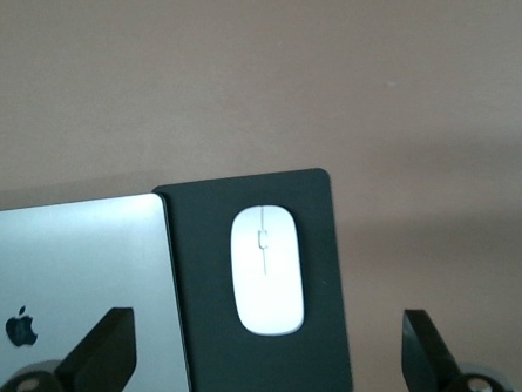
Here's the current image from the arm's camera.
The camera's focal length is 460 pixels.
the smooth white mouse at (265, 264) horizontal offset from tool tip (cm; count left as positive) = +1.7
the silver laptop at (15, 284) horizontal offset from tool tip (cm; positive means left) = +24.8
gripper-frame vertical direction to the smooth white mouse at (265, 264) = down
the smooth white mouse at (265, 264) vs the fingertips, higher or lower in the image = higher
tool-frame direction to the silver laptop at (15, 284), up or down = down
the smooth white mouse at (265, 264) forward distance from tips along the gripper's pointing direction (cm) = 22.8
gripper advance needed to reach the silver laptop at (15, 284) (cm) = 24.3
